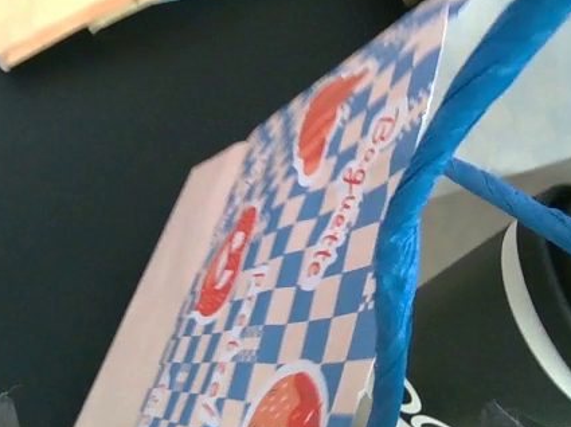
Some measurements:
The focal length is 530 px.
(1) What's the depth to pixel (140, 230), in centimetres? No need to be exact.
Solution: 43
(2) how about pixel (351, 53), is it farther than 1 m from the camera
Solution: no
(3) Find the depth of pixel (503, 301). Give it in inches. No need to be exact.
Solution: 7
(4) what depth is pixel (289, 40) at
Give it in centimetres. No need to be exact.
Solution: 54
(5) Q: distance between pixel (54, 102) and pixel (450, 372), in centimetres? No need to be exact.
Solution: 41
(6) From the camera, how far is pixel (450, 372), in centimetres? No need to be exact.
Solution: 20
